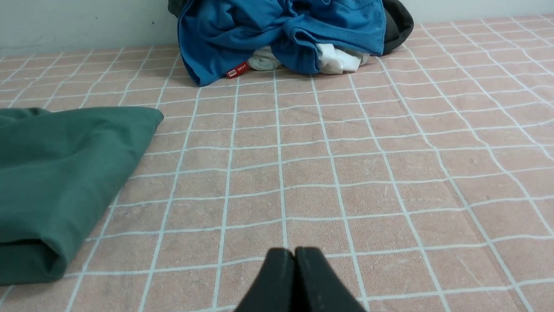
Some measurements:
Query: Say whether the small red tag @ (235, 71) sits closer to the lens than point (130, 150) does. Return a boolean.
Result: false
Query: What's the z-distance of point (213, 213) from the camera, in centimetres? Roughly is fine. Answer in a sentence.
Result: Point (213, 213) has a depth from the camera of 37 centimetres.
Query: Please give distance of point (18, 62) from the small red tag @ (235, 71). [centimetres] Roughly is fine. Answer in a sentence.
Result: The distance from point (18, 62) to the small red tag @ (235, 71) is 37 centimetres.
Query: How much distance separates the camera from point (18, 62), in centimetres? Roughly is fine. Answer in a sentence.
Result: The distance between the lens and point (18, 62) is 72 centimetres.
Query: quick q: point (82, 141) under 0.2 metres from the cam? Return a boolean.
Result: false
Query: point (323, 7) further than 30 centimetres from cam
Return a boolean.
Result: true
